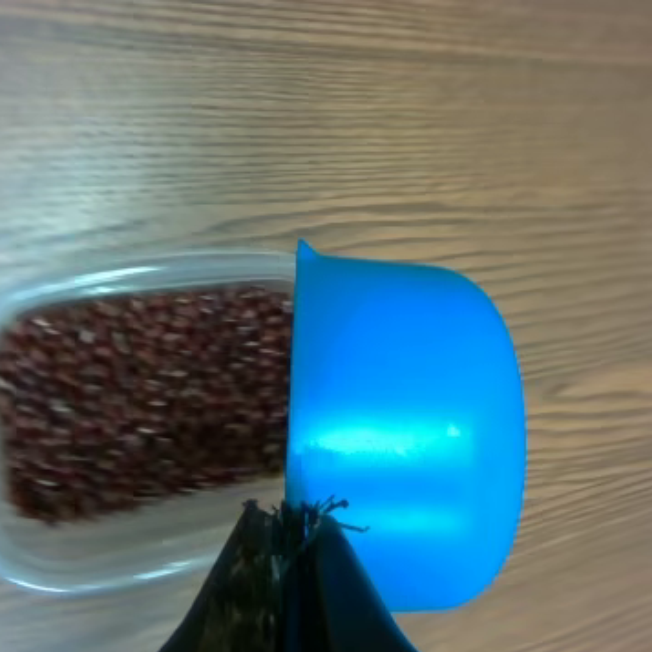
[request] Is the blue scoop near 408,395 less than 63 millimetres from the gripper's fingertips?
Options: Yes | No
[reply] Yes
